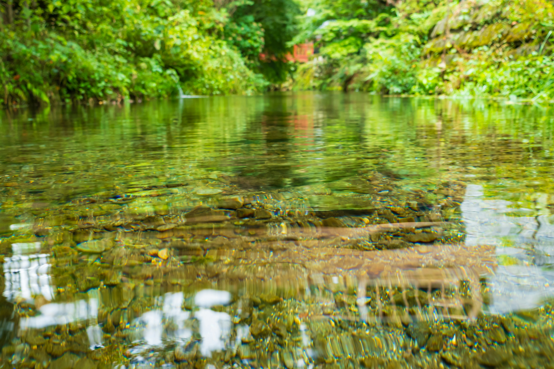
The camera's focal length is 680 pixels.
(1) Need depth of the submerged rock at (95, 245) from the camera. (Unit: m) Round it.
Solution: Maybe 2.2 m.
